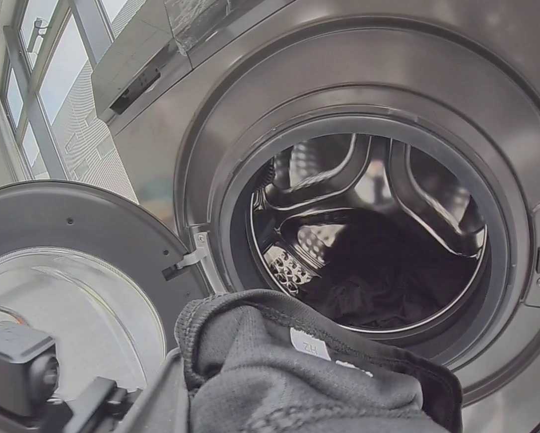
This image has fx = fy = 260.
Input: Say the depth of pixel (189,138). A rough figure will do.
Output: 283 mm.
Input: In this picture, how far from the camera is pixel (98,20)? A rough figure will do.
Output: 971 mm.
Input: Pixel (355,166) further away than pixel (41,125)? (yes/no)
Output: No.
